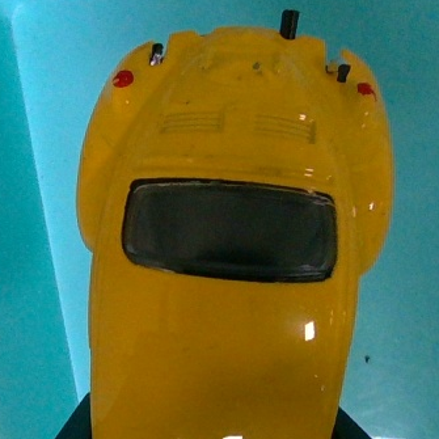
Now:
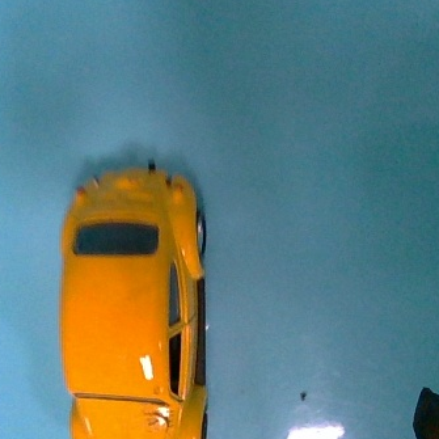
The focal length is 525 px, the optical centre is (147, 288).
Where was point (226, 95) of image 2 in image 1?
hidden
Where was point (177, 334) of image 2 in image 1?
moved
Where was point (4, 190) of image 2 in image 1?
hidden
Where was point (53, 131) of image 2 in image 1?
hidden
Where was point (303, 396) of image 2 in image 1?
[367, 359]
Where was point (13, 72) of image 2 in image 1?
hidden
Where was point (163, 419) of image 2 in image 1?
moved
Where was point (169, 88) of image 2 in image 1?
hidden
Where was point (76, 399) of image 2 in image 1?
moved
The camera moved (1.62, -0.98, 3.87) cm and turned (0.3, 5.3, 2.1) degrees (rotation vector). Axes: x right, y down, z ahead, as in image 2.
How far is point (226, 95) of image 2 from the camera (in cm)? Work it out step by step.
In image 1: hidden, so can't triangulate
Depth by eye ≈ 17.5 cm
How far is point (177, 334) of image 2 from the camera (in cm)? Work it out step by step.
In image 1: it moved, so can't triangulate
Depth by eye ≈ 15.6 cm
